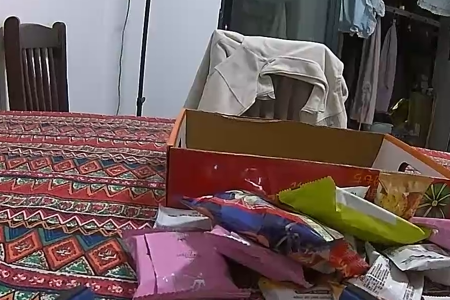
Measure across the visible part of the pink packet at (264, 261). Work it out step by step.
Real span ≈ 7.1 cm
Edges: (210, 236), (305, 280)
Span in pixels = √((305 - 210)² + (280 - 236)²) = 105 px
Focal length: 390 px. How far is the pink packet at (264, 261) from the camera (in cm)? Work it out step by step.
Distance from the camera = focal length · real span / span in pixels = 390 · 7.1 / 105 = 26.4 cm
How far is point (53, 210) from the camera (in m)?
0.358
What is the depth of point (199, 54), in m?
1.948
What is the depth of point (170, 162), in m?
0.355
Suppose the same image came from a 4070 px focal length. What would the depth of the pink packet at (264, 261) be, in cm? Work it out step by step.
Distance from the camera = focal length · real span / span in pixels = 4070 · 7.1 / 105 = 275.2 cm
